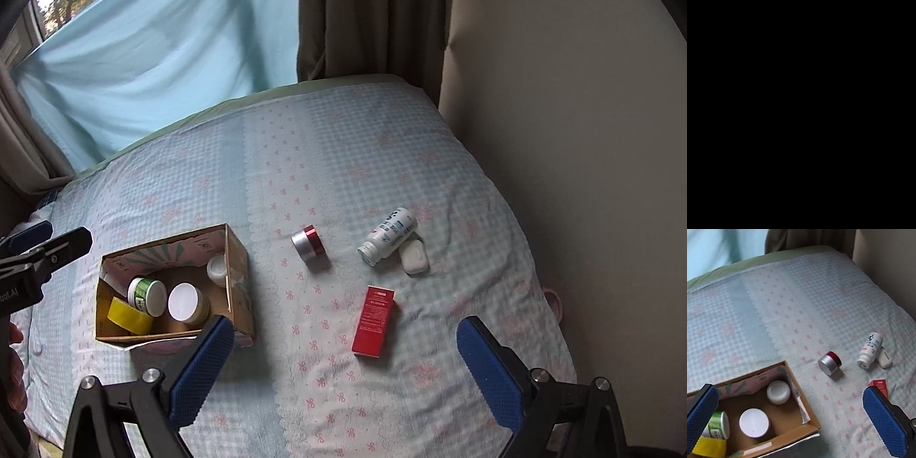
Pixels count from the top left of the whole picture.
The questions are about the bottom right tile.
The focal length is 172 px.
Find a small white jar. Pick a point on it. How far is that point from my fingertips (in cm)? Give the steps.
Where the fingertips would meet: at (790, 381), depth ≈ 13.1 cm
Small white jar: at (779, 391), depth ≈ 38.6 cm
Ahead = object depth - fingertip depth = 38.6 - 13.1 = 25.5 cm
Right of the fingertips ≈ -2.7 cm
Down from the fingertips ≈ 9.3 cm
Distance = √(ahead² + right² + down²) = √(25.5² + (-2.7)² + 9.3²) = 27.3 cm
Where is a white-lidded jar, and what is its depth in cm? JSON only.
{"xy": [754, 422], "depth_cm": 34.8}
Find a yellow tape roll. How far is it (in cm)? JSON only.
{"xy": [710, 447], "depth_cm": 27.2}
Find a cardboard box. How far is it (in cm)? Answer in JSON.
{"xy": [808, 412], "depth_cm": 32.4}
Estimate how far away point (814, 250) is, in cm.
76.9
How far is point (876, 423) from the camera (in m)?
0.086
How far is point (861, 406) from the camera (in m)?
0.405
